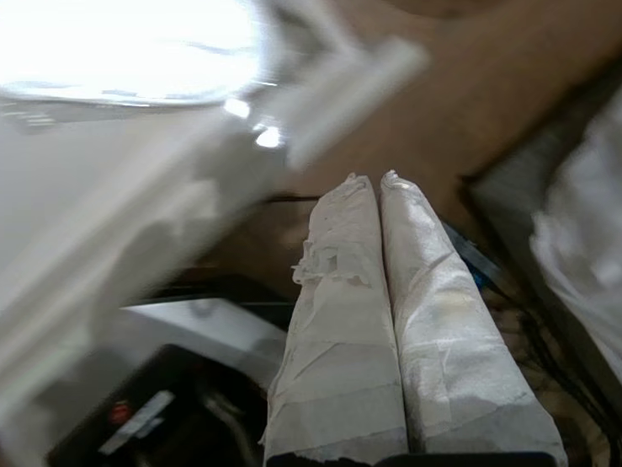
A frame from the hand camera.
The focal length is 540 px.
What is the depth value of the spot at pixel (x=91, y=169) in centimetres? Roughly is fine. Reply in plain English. I'd say 55 centimeters.
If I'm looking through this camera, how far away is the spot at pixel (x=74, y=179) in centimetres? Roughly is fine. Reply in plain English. Maybe 55 centimeters.
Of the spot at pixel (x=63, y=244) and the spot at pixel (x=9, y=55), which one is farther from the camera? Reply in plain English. The farther one is the spot at pixel (x=63, y=244).
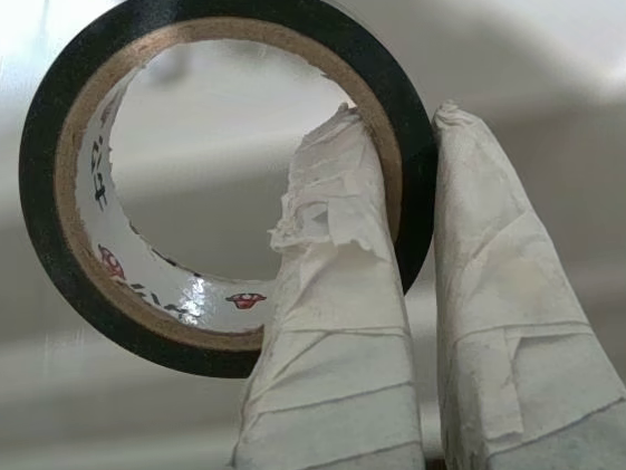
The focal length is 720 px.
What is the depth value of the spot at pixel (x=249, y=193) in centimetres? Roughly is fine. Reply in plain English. I'd say 43 centimeters.
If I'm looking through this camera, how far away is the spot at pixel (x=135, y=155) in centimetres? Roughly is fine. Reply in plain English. Maybe 43 centimeters.
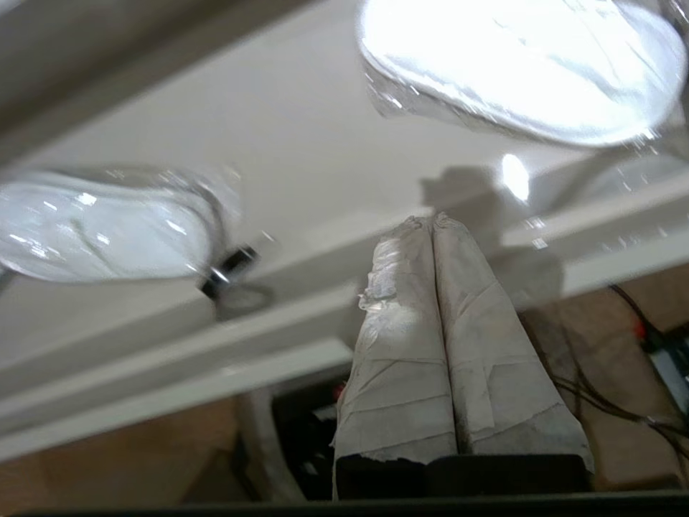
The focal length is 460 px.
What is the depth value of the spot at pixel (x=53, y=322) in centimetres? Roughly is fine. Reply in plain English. I'd say 61 centimeters.
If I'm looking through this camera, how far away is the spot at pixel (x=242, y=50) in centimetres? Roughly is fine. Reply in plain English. Maybe 44 centimeters.
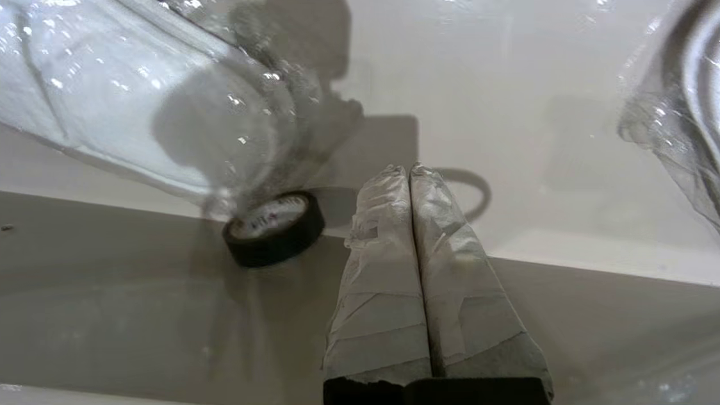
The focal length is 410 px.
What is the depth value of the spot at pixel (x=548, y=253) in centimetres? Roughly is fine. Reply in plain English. I'd say 28 centimeters.
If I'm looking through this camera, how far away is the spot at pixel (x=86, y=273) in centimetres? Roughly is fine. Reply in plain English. Maybe 24 centimeters.
